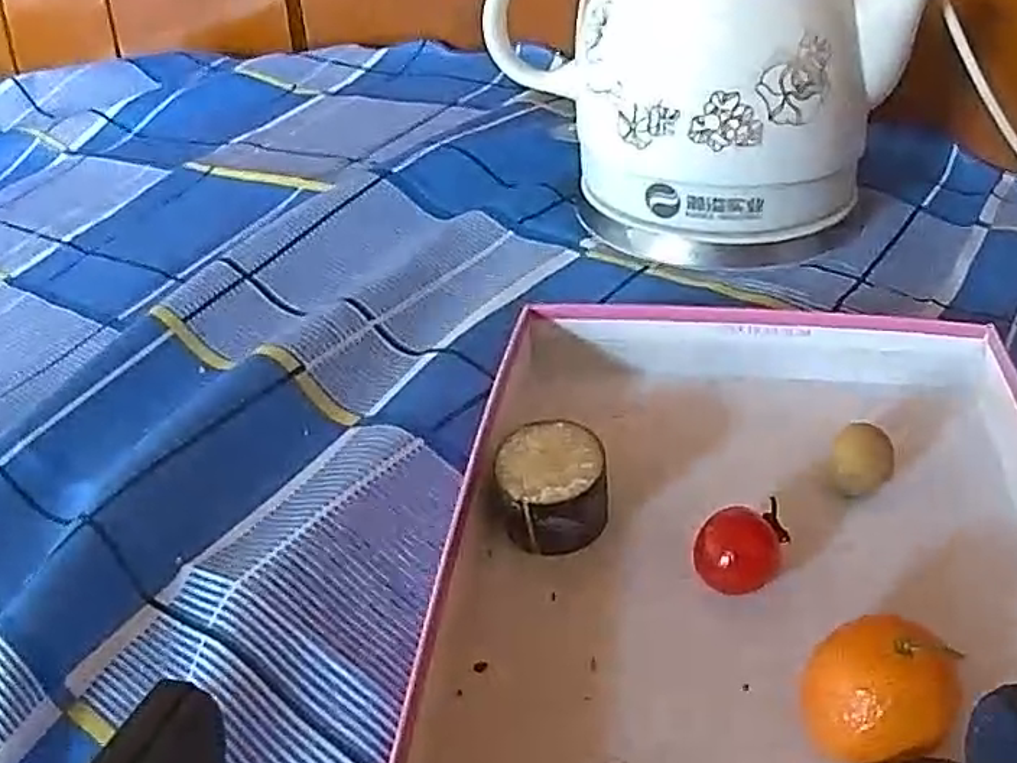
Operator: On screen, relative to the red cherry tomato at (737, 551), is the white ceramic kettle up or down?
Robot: Up
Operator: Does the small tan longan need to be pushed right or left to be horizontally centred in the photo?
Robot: Left
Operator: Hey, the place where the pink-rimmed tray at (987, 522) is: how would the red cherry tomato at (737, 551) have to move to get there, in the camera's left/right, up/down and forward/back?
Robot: Right 9 cm, up 0 cm, forward 3 cm
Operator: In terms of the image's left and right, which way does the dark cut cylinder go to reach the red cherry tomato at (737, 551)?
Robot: Right
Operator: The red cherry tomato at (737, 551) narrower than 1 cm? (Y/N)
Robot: N
